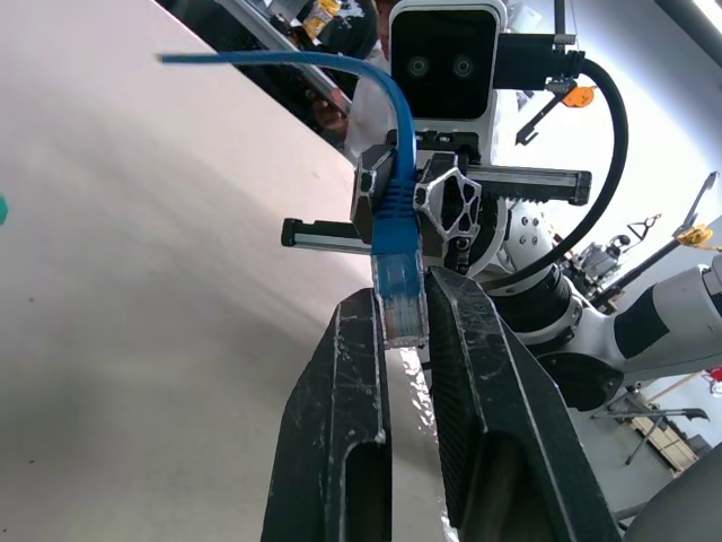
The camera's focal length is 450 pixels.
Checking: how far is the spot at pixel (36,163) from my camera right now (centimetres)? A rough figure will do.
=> 21
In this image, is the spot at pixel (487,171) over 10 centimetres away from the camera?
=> yes
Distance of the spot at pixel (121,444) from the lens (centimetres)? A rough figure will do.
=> 15
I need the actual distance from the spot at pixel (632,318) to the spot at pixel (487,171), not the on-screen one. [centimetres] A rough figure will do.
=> 21
